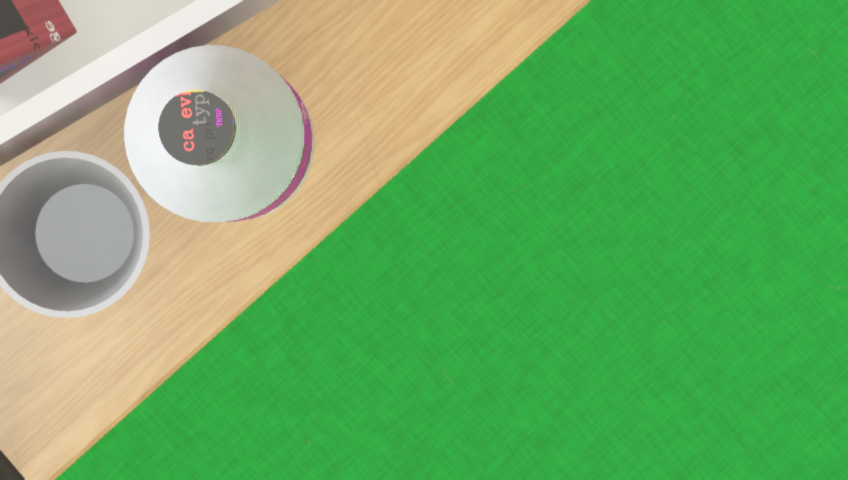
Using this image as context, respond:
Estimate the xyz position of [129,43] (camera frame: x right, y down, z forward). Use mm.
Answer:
(-132, -88, 1595)

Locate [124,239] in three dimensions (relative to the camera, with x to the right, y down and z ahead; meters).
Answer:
(-0.144, 0.000, 1.712)

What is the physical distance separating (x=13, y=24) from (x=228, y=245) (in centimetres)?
15.7

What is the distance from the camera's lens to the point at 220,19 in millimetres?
1624

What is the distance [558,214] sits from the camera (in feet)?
8.673

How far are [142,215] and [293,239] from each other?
11.4 cm

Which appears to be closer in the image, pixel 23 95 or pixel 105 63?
pixel 105 63

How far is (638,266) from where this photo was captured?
2.644m

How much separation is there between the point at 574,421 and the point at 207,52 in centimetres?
116.2

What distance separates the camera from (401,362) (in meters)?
2.644

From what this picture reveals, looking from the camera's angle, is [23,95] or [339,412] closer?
[23,95]

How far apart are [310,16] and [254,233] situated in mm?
108

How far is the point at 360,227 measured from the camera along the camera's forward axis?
2644 mm

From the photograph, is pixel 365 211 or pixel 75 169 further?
pixel 365 211

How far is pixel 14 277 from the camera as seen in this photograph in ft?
5.387

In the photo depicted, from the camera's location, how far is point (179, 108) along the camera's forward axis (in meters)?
1.414

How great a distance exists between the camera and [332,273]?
264.4 cm
